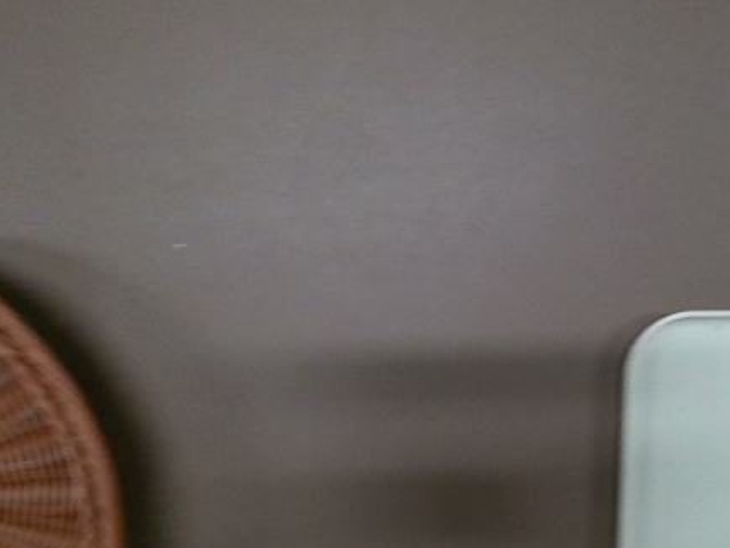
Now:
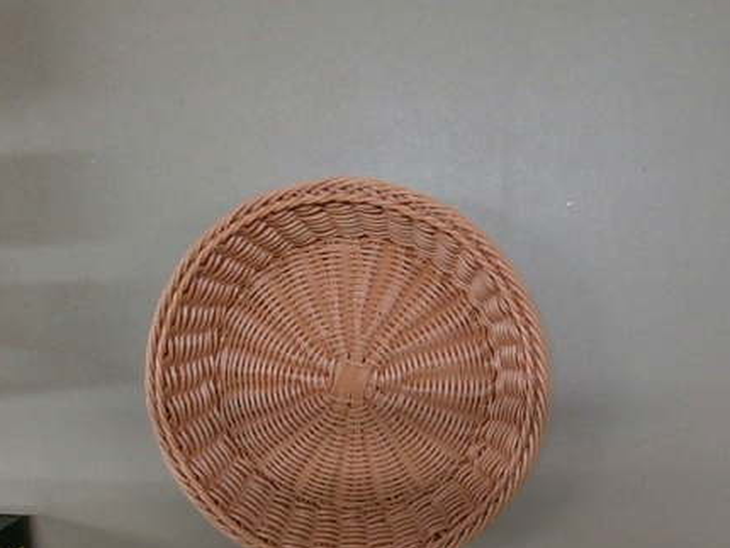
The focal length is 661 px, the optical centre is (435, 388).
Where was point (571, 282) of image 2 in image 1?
[193, 353]
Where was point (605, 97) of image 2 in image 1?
[215, 92]
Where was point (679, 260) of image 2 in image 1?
[343, 321]
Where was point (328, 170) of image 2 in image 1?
out of view
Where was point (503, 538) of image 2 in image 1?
out of view
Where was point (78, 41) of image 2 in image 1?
out of view
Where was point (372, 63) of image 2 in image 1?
out of view
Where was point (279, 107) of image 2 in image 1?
out of view
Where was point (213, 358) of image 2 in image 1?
out of view
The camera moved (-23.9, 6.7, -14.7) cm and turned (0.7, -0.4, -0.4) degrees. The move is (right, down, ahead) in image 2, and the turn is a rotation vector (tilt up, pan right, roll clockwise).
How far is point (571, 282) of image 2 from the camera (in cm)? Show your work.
In image 1: (193, 353)
Lens distortion: small
With the camera's turn undone = (193, 353) rotated by (-0.7, 0.4, 0.4) degrees = (199, 360)
Parallax in x = 199 - 571 = -372 px
Pixels from centre = 199 - 435 = -236 px
Depth = (focal length * move right - pixels from centre * move ahead) / parallax = (661 * (-23.9) - (-236) * (-14.7)) / (-372) = (-15797.9 - 3469.2) / (-372) = -19267.1 / (-372) = 51.8 cm
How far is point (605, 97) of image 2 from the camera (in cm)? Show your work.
In image 1: (215, 92)
Lens distortion: small
With the camera's turn undone = (215, 92) rotated by (-0.7, 0.4, 0.4) degrees = (223, 101)
Parallax in x = 223 - 605 = -382 px
Pixels from centre = 223 - 435 = -212 px
Depth = (focal length * move right - pixels from centre * move ahead) / parallax = (661 * (-23.9) - (-212) * (-14.7)) / (-382) = (-15797.9 - 3116.4) / (-382) = -18914.3 / (-382) = 49.5 cm
